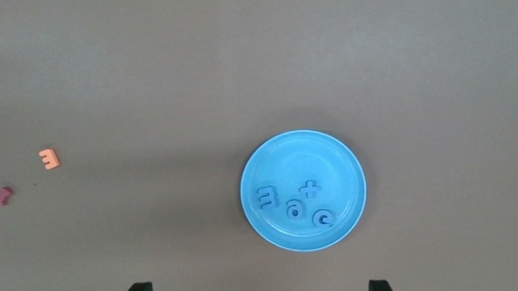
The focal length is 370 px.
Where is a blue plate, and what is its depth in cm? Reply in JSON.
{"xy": [303, 179], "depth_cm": 59.0}
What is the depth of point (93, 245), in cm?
63.0
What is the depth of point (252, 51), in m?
0.564
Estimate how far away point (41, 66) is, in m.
0.581
